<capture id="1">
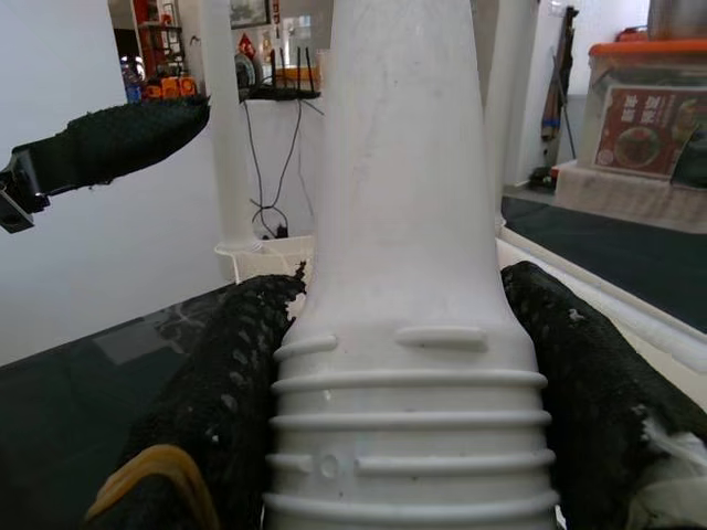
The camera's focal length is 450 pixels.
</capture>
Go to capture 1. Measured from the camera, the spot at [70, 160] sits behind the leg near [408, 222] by 14.1 cm.
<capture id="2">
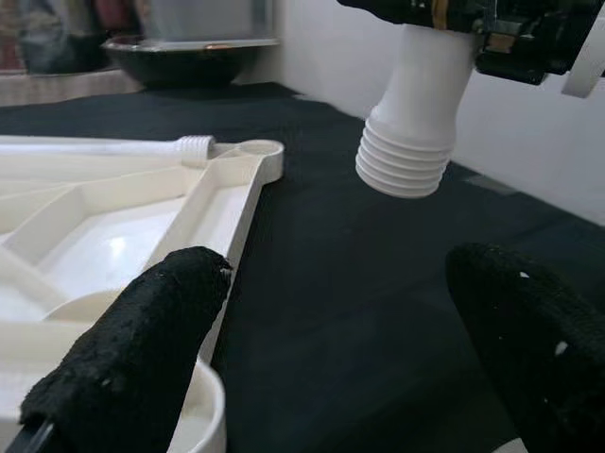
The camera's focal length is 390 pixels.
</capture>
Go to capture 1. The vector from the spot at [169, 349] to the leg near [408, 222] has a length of 39.8 cm.
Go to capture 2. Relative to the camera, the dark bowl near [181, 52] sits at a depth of 83.4 cm.
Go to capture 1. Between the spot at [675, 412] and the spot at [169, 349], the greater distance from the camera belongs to the spot at [169, 349].
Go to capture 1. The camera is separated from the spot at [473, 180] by 7.6 cm.
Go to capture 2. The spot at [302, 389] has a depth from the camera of 23.2 cm.
